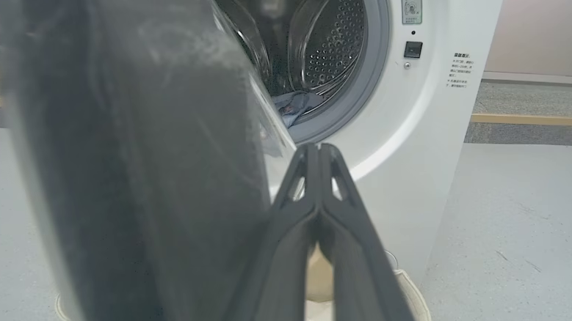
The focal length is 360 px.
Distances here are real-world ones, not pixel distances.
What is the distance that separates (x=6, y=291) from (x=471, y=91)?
876 mm

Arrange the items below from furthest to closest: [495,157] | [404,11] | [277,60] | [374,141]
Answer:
[495,157], [277,60], [374,141], [404,11]

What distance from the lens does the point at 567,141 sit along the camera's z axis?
3.841ft

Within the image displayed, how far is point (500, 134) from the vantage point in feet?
3.900

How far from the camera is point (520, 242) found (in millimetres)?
811

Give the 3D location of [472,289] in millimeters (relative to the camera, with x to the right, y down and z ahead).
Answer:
(367, 258, 705)

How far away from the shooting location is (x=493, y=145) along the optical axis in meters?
1.185

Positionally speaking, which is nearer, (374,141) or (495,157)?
(374,141)

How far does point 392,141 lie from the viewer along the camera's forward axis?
1.678 feet

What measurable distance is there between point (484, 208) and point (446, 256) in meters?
0.231

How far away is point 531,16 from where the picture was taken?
1.224 meters

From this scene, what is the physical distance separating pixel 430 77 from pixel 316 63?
1.303 ft

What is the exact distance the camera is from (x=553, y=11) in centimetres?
120.6

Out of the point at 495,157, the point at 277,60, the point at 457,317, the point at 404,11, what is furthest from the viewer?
the point at 495,157

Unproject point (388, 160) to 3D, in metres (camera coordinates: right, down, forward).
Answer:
(0.149, 0.002, 0.517)

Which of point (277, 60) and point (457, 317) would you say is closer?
point (457, 317)

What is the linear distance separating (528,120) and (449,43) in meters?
0.971

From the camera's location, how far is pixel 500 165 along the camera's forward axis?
1072 mm

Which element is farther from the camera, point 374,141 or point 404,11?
point 374,141

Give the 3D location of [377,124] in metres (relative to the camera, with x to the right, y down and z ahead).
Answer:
(0.130, -0.050, 0.506)

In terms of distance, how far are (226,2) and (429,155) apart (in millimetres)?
515

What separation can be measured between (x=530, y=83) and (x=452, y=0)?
127.2 cm

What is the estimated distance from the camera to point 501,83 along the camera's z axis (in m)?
1.346
